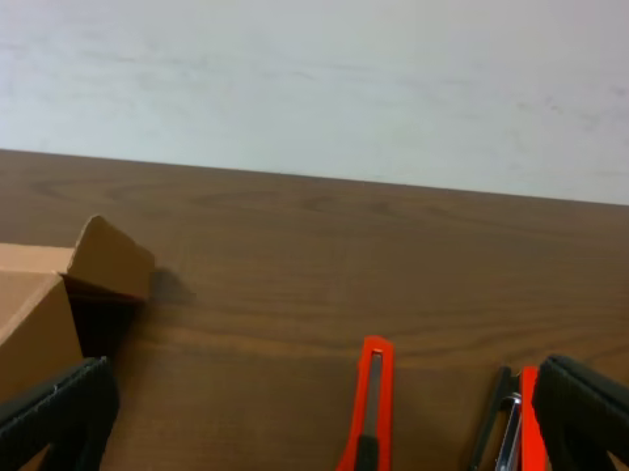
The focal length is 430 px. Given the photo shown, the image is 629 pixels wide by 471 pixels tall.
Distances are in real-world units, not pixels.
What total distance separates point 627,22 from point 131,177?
65.7 cm

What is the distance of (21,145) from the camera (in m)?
0.597

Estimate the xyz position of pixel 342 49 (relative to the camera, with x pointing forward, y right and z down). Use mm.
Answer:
(530, 35, -234)

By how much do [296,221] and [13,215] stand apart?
310 mm

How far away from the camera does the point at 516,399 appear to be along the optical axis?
283mm

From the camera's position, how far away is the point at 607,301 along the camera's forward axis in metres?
0.419

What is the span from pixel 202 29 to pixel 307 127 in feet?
0.579

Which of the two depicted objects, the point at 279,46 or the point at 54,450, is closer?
the point at 54,450

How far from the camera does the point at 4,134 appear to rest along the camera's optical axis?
1.929 feet

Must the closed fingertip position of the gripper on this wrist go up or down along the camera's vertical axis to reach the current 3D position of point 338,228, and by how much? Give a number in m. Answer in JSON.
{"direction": "up", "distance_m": 0.043}

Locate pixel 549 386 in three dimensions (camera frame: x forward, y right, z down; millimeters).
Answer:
(89, 50, 32)

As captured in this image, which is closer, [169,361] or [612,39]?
[169,361]

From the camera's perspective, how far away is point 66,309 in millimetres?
237

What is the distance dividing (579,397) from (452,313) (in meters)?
0.317

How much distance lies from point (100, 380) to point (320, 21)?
20.51 inches

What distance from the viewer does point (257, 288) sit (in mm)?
391

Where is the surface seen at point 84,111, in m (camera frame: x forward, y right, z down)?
(0.569, -0.308, -0.166)

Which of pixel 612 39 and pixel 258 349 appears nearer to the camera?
pixel 258 349

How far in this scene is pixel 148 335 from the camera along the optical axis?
330 millimetres

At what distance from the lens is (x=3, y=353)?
0.190 metres

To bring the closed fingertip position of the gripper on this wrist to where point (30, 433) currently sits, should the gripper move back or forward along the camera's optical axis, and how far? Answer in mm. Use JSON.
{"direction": "back", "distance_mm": 30}

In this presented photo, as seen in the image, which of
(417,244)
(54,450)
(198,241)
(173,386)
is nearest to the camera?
(54,450)

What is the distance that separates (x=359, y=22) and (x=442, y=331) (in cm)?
37.9

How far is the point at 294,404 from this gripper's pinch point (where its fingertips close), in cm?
20.9

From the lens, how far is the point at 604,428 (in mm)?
73

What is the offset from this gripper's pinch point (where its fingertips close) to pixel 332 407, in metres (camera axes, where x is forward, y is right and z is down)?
(0.194, 0.011, 0.083)

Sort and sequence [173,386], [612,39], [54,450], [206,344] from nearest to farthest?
[54,450] → [173,386] → [206,344] → [612,39]
